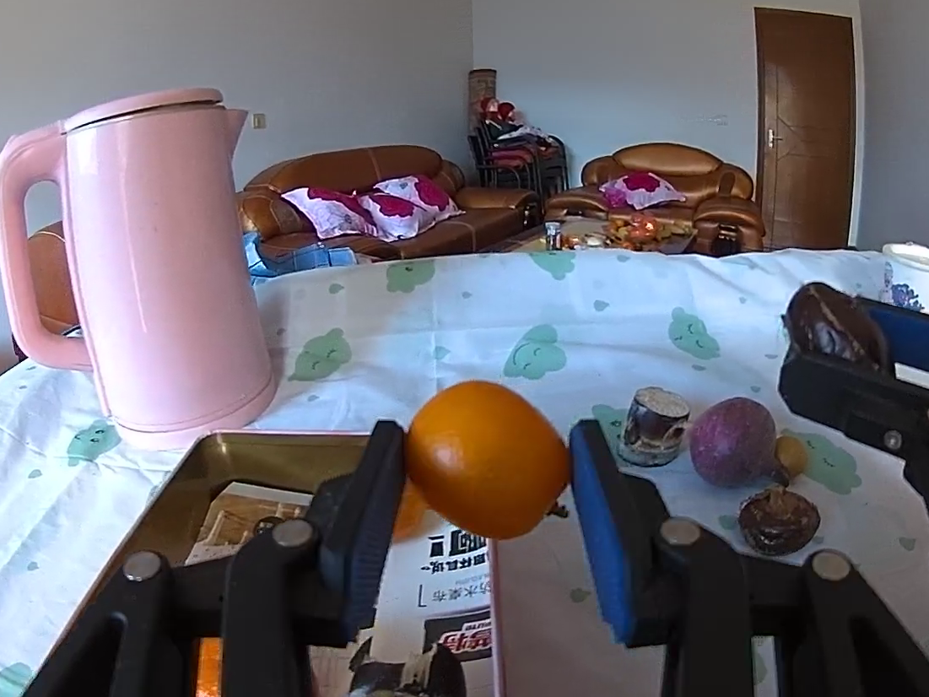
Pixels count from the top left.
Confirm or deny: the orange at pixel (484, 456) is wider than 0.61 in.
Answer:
Yes
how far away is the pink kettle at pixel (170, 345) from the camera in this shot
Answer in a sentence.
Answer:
The camera is separated from the pink kettle at pixel (170, 345) by 28.5 cm.
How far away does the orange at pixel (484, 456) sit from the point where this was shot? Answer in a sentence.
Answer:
In this image, the depth of the orange at pixel (484, 456) is roughly 10.6 cm.
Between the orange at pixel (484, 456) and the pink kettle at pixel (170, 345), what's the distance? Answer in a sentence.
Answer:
As the crow flies, the orange at pixel (484, 456) to the pink kettle at pixel (170, 345) is 26.9 cm.
